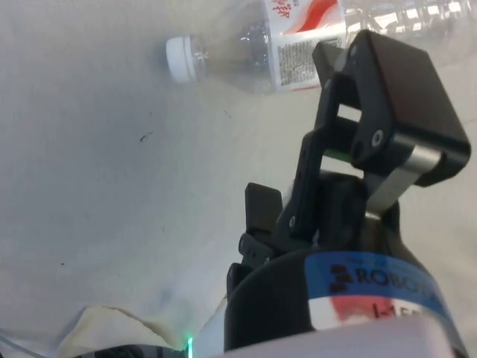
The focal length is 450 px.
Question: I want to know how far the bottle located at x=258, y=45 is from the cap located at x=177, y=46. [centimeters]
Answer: 5.9 cm

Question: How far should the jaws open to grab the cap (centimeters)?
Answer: 1.9 cm

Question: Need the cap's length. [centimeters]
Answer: 3.2 cm

